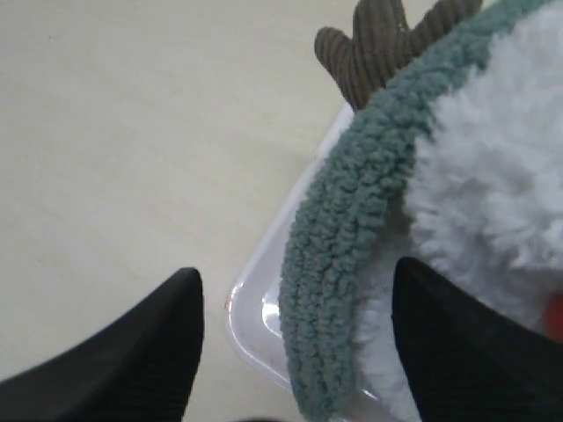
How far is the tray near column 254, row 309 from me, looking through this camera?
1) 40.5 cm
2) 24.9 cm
2
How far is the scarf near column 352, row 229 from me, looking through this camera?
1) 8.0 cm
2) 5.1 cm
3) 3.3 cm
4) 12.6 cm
4
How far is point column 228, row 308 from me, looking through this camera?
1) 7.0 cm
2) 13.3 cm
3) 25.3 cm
3
